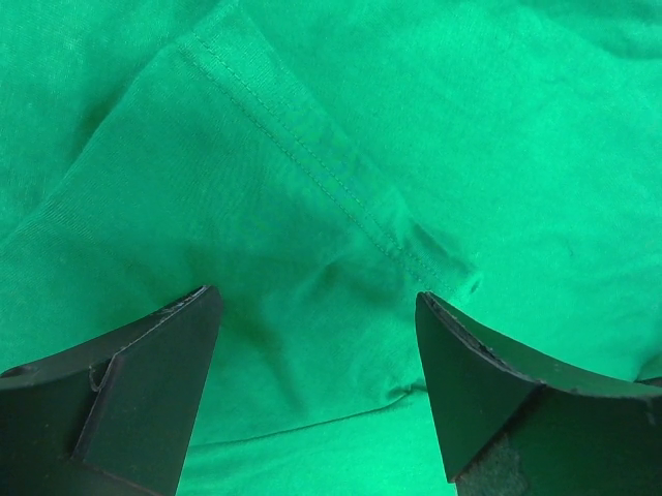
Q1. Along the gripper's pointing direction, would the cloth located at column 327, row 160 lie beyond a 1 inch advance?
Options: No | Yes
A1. Yes

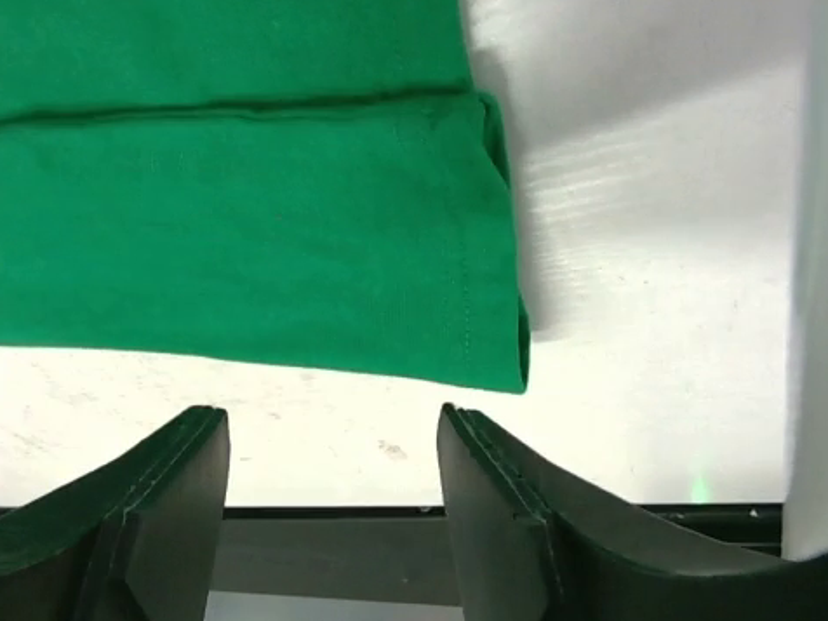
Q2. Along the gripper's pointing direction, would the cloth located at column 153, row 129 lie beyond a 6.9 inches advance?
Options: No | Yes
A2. No

